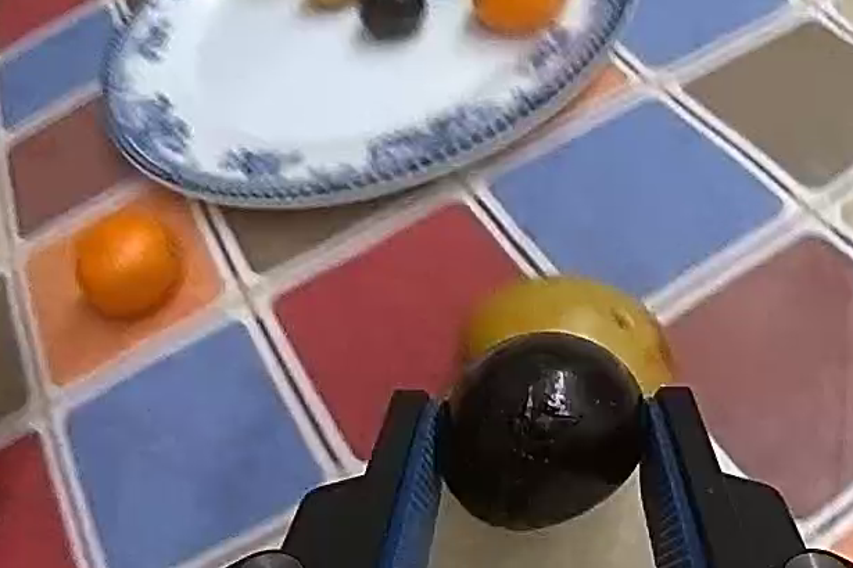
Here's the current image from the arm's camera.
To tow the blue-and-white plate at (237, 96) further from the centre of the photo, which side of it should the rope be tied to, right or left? left
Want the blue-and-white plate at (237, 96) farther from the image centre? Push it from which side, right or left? right
